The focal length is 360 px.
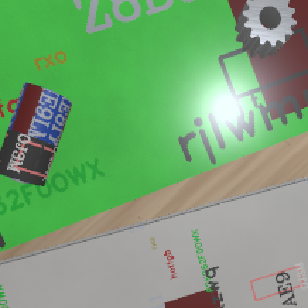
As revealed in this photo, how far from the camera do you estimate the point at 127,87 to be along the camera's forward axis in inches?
9.04

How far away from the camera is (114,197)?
0.221 meters

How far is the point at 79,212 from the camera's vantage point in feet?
0.719

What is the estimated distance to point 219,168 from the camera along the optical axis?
22.8 centimetres

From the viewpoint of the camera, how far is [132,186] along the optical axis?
0.728 feet
